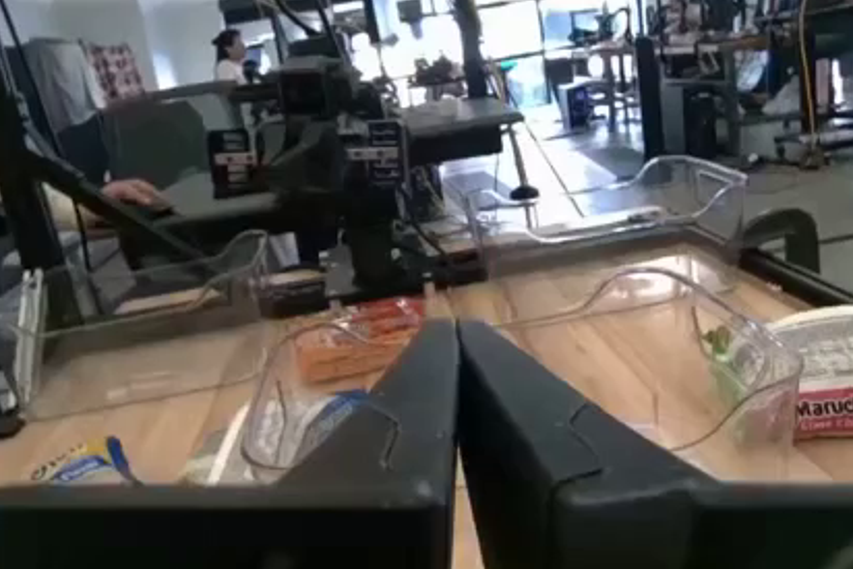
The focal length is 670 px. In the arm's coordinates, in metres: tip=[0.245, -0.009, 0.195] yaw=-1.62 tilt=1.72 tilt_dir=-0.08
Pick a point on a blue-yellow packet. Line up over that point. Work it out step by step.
Blue-yellow packet: at (92, 464)
Going straight down, the gripper lands: below the picture
Offset right in the picture ~ -0.235 m
Offset up in the picture ~ 0.290 m
Picture right, in the arm's axes = (cos(yaw), sin(yaw)) = (cos(-1.62), sin(-1.62)) = (-0.049, -0.999)
Picture up, in the arm's axes = (-sin(yaw), cos(yaw)) = (0.999, -0.049)
Move = offset right * picture right + offset up * picture up = -0.235 * (-0.049, -0.999) + 0.290 * (0.999, -0.049) = (0.301, 0.221) m
Target = tip + move = (0.245, -0.009) + (0.301, 0.221) = (0.546, 0.212) m
Length of the move = sqrt(0.301**2 + 0.221**2) = 0.373 m
Already lined up (within 0.02 m)? 0.373 >= 0.02, so no
